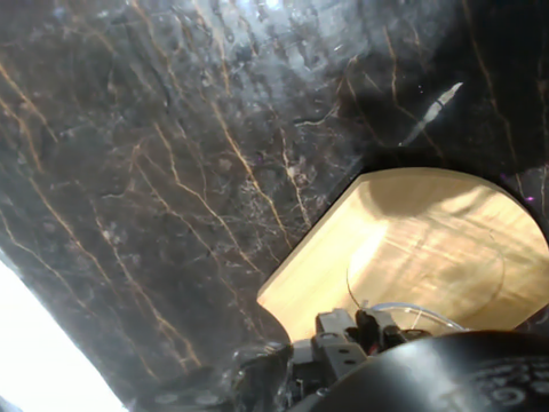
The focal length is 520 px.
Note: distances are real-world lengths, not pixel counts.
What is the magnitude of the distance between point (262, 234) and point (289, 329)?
3.09 inches

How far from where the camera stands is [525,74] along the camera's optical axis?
0.279m

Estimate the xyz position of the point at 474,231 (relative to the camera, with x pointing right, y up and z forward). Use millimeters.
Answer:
(123, -16, 323)

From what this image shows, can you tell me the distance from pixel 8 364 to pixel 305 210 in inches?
12.69

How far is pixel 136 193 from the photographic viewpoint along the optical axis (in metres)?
0.353

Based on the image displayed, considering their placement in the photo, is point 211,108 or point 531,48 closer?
point 531,48

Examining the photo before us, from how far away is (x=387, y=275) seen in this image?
0.348m

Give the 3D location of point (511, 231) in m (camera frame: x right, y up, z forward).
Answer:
(0.145, -0.016, 0.320)

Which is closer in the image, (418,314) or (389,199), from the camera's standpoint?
(389,199)

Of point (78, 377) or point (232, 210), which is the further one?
point (78, 377)

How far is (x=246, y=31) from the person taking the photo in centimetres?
28.8

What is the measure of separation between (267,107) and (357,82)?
54 mm

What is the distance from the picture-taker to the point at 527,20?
26.6cm

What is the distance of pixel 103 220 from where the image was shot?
14.53 inches

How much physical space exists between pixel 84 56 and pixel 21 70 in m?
0.045

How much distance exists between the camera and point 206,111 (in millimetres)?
316

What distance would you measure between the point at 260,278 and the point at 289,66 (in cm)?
15.5

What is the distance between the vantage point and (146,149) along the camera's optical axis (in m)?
0.335

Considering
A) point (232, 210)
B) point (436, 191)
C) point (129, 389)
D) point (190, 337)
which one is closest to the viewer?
point (436, 191)

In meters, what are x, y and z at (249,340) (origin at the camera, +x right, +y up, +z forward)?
(-0.019, -0.106, 0.407)

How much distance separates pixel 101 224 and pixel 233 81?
0.149 m

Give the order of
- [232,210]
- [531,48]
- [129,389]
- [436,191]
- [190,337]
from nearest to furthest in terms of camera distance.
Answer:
1. [531,48]
2. [436,191]
3. [232,210]
4. [190,337]
5. [129,389]

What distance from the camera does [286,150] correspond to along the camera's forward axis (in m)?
0.321
